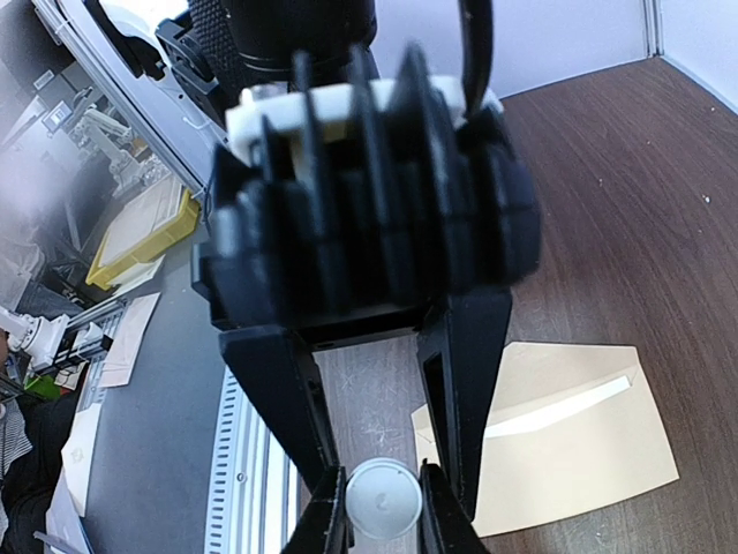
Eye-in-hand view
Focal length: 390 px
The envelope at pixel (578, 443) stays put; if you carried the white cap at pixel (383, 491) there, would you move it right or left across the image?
right
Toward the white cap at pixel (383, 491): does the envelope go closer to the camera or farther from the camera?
closer
